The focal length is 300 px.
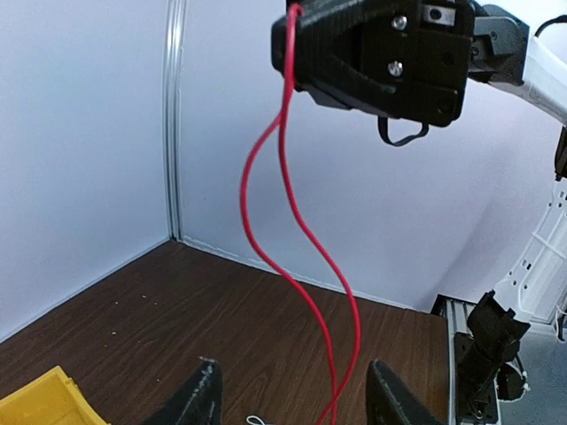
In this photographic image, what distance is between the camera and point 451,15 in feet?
0.341

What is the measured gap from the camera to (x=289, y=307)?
1.813 ft

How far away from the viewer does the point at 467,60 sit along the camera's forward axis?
111 millimetres

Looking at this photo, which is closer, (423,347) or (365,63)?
(365,63)

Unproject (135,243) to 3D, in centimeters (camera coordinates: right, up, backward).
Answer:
(-39.2, -5.7, -68.5)

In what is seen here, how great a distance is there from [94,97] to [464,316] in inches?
34.91

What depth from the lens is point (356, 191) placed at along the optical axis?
58.8 cm

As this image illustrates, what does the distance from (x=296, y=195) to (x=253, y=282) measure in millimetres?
208

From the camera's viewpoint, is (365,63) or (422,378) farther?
(422,378)

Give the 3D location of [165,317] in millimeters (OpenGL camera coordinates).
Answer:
(-227, -174, -489)

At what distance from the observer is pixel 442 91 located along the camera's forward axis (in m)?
0.117

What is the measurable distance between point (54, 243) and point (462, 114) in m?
0.814

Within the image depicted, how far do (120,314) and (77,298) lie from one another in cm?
12.1

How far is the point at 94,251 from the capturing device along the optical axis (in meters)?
0.564

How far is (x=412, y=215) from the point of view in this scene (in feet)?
1.831

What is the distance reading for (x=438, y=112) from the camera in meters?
0.124

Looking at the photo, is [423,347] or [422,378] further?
[423,347]
